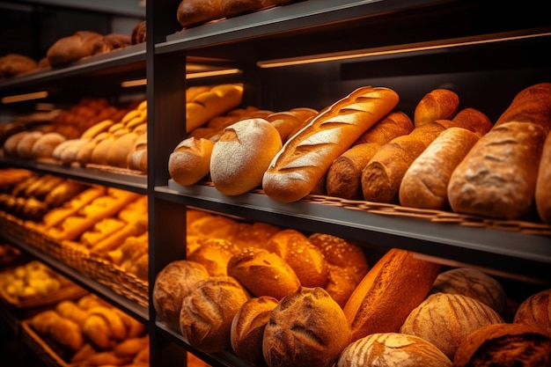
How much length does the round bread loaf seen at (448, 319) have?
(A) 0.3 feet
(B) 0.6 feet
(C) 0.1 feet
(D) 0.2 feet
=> B
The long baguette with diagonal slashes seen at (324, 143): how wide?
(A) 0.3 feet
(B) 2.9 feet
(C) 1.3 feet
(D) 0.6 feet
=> A
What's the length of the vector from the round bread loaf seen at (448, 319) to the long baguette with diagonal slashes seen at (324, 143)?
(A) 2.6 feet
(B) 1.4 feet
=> B
